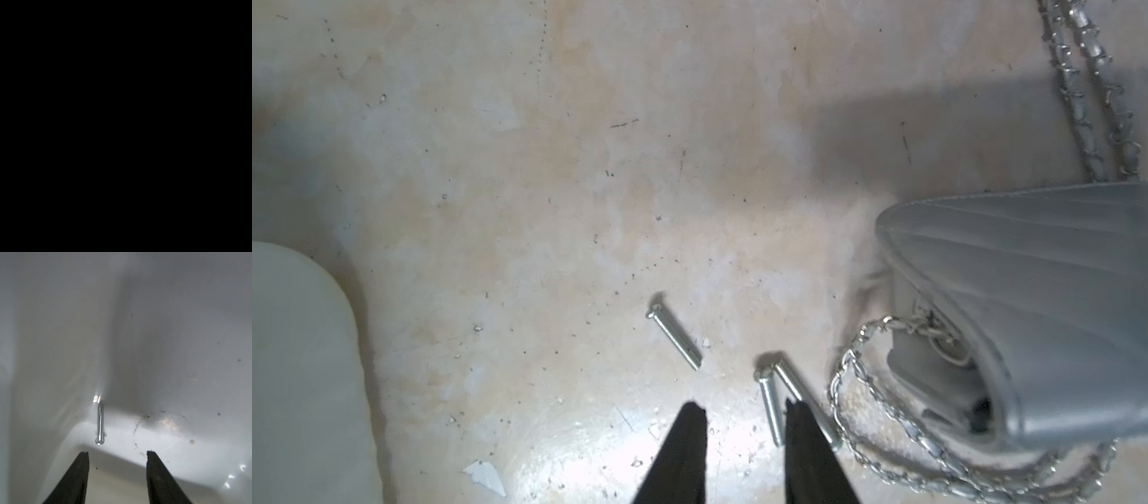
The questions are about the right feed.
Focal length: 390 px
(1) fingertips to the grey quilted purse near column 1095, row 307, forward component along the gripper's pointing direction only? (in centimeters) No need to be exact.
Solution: That'd be 1 centimeter.
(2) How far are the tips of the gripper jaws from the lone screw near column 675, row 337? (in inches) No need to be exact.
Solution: About 3 inches.
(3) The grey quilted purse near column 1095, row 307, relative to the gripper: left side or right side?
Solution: Right, no doubt.
